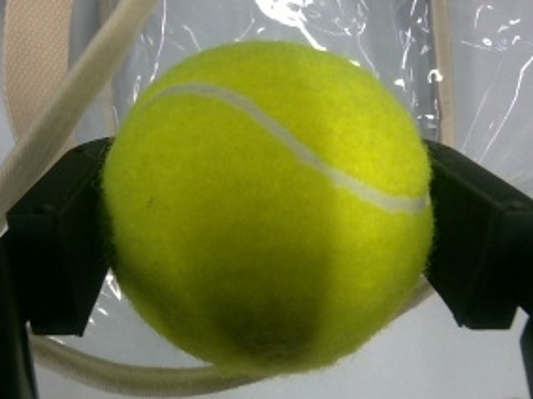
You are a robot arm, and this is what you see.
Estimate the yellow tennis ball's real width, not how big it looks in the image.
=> 6.0cm
